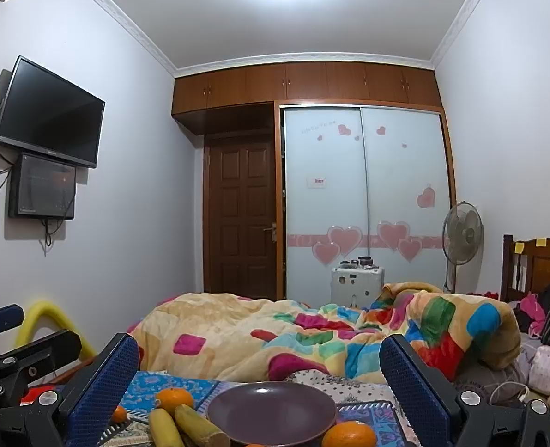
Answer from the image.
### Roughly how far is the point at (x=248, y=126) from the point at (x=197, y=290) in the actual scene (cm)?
190 centimetres

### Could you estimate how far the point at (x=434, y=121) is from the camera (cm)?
221 centimetres

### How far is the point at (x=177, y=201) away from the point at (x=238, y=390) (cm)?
251 centimetres

